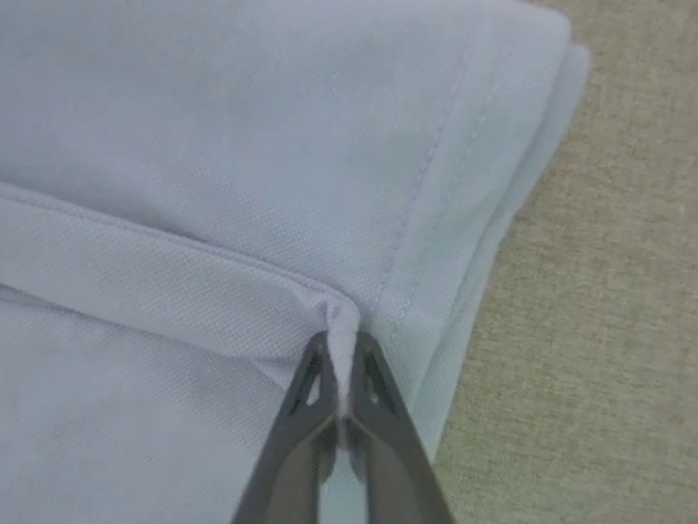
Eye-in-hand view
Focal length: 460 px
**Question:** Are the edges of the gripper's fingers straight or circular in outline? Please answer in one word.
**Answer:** Straight

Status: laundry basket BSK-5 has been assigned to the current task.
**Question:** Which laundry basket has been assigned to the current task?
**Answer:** The assigned laundry basket is BSK-5.

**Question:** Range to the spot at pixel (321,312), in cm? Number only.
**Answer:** 10.0

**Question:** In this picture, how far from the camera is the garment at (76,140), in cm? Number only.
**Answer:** 10.1

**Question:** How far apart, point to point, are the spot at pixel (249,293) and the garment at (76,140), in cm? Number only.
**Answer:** 5.1

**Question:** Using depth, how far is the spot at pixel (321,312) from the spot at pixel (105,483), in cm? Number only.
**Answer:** 6.5

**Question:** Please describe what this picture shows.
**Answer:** A dark two-fingered gripper is pinching a fold of pale bluish-grey fabric that lies on a plain brownish-beige surface.

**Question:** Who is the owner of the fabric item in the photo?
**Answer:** The photo cannot tell.

